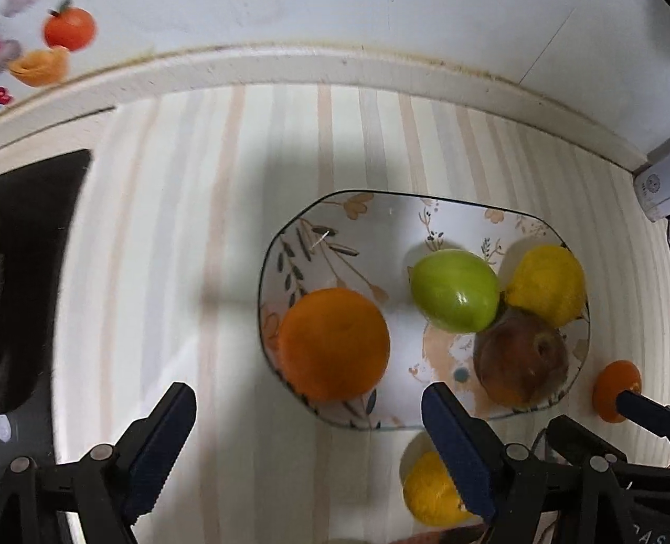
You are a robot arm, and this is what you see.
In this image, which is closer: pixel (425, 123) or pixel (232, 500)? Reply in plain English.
Of pixel (425, 123) and pixel (232, 500), the shallower in depth is pixel (232, 500).
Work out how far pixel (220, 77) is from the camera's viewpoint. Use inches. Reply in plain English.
Pixel (220, 77) is at a depth of 10.0 in.
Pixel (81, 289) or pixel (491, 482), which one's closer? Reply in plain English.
In this photo, of pixel (491, 482) and pixel (81, 289), the one closer to the camera is pixel (491, 482).
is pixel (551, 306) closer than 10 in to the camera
Yep
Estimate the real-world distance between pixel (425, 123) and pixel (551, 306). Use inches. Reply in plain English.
The actual distance between pixel (425, 123) and pixel (551, 306) is close to 7.9 in.
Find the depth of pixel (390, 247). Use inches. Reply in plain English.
The distance from the camera to pixel (390, 247) is 9.1 in.
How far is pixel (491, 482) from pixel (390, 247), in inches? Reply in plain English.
Taking depth into account, pixel (491, 482) and pixel (390, 247) are 7.2 in apart.
